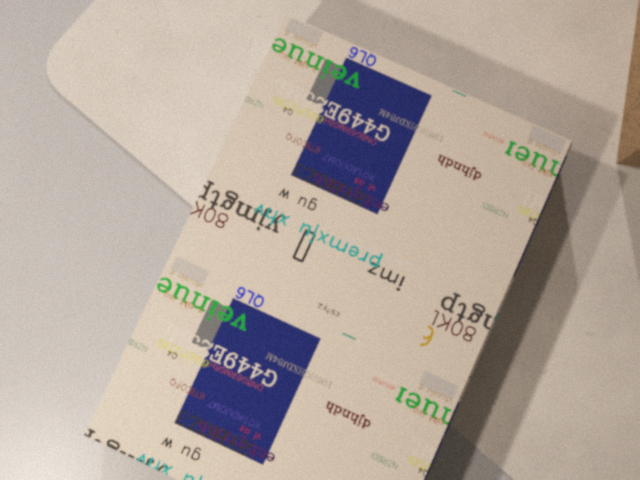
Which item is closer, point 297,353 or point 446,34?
point 297,353

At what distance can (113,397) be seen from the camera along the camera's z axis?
38.9 centimetres

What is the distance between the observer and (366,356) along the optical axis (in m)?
0.390

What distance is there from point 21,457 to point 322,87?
21.2cm

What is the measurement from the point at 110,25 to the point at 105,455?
0.199 meters

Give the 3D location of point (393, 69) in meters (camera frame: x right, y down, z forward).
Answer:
(0.032, -0.074, 0.405)

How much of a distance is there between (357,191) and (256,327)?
0.072m

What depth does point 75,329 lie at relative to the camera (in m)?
0.421

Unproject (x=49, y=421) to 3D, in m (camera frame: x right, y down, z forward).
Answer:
(-0.122, 0.082, 0.417)

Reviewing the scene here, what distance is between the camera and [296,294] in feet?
1.291

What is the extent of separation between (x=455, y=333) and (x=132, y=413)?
14.0 cm

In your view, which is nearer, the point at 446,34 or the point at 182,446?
the point at 182,446

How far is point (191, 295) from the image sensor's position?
0.394 m

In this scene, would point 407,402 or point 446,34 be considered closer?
point 407,402

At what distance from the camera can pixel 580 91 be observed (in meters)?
0.432

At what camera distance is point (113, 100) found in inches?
17.03

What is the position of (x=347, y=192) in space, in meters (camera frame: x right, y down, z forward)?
(0.012, -0.020, 0.398)

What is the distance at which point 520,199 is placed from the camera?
1.305 feet

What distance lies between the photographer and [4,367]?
420mm

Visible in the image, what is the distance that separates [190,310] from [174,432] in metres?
0.051

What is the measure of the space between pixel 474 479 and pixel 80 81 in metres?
0.257
